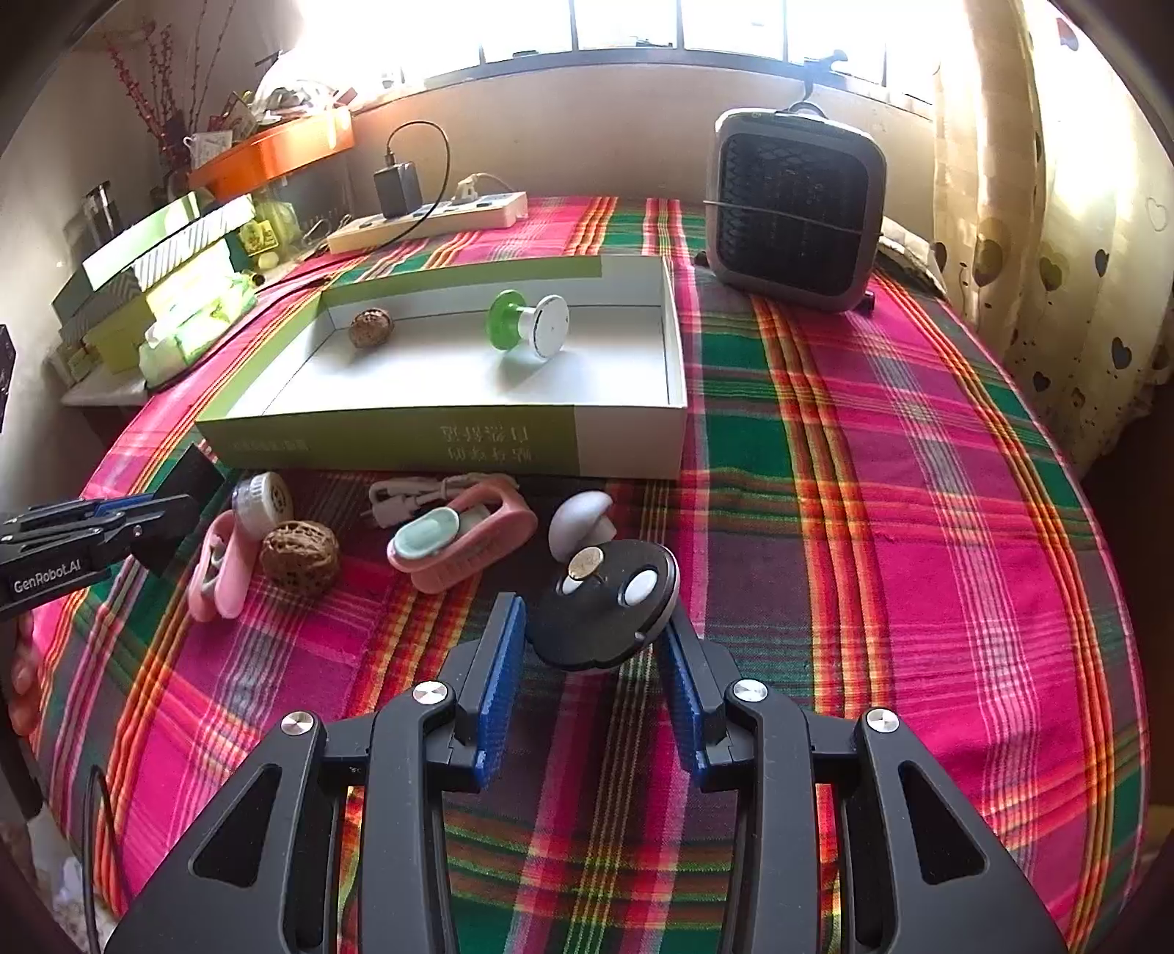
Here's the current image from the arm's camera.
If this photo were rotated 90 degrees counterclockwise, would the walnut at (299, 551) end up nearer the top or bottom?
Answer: bottom
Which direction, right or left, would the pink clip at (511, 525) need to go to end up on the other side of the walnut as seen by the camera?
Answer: left
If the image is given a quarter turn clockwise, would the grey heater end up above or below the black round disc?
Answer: below
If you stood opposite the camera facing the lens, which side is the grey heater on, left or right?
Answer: left
